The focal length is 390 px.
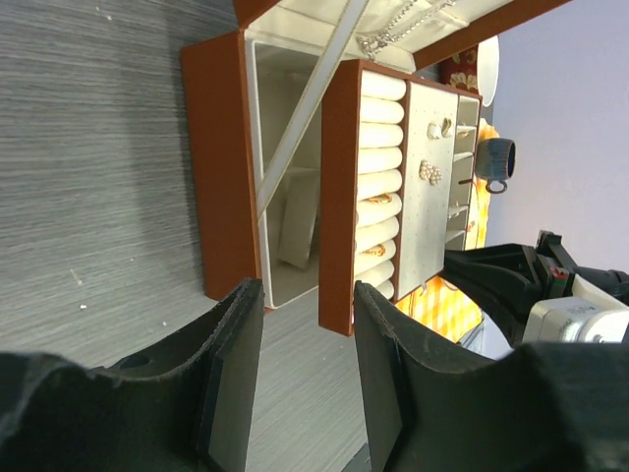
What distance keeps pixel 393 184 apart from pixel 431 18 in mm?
158

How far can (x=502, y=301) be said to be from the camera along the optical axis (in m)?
0.296

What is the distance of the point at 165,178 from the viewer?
0.249m

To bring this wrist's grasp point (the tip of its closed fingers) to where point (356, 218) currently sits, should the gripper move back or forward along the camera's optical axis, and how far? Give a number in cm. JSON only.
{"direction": "forward", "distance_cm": 6.9}

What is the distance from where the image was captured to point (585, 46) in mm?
750

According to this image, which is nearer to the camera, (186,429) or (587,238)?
(186,429)

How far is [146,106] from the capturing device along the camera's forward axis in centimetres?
23.3

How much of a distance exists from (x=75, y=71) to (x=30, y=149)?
0.156 ft

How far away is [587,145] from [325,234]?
0.795 meters

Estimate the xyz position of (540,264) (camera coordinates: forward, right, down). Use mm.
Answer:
(287, 168, 19)

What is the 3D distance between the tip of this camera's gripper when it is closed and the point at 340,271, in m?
0.081

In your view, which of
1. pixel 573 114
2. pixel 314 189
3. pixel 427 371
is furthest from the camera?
pixel 573 114

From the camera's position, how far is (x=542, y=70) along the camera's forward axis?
0.798 m

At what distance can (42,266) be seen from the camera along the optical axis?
20.0cm

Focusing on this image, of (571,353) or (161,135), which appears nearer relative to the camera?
(571,353)

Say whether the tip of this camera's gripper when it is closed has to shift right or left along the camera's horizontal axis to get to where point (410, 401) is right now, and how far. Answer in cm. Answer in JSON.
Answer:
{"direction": "right", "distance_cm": 1.9}

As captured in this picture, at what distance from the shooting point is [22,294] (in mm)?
195

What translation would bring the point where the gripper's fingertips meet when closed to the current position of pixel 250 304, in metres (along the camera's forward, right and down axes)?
(-0.036, -0.016, 0.001)

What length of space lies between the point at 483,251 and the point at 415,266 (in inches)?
3.46

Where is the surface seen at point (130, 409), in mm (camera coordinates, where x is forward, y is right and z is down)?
(47, -23, 21)

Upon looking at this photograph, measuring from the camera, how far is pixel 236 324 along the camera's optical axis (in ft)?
0.314

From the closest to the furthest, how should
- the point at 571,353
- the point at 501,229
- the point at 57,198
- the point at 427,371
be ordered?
the point at 571,353
the point at 427,371
the point at 57,198
the point at 501,229

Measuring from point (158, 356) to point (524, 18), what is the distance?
0.382 metres

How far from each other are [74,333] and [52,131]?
0.111 m

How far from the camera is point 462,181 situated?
0.360m

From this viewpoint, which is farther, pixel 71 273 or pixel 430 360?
pixel 71 273

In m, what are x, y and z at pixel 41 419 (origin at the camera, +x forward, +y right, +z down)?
(0.032, -0.023, 0.015)
